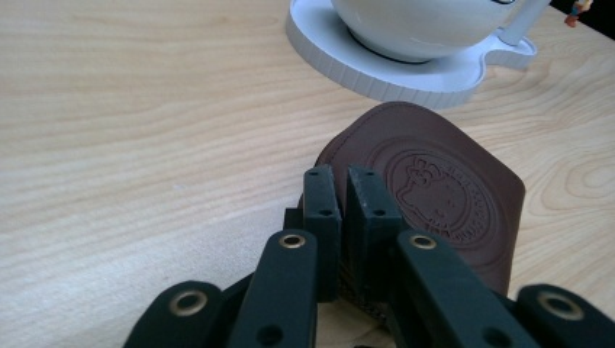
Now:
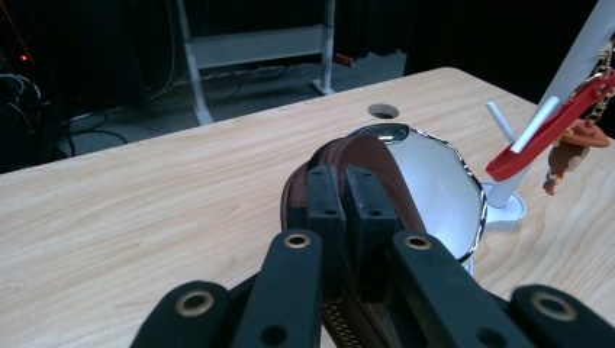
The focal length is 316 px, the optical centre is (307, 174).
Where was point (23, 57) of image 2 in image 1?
out of view
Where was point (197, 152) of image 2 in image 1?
out of view
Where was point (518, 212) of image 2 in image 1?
[529, 52]
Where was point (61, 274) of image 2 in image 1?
out of view
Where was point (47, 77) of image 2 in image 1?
out of view
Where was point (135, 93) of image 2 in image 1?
out of view
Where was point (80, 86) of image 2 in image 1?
out of view
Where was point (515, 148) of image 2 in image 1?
out of view
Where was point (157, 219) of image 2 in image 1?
out of view
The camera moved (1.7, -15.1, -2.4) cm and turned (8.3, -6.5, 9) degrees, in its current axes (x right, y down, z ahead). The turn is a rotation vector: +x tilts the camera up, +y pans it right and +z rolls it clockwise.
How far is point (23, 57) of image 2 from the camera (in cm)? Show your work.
Match in image 1: out of view, so can't triangulate
Estimated depth ≈ 147.8 cm
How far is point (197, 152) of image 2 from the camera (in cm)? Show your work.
Match in image 1: out of view, so can't triangulate
Estimated depth ≈ 40.6 cm
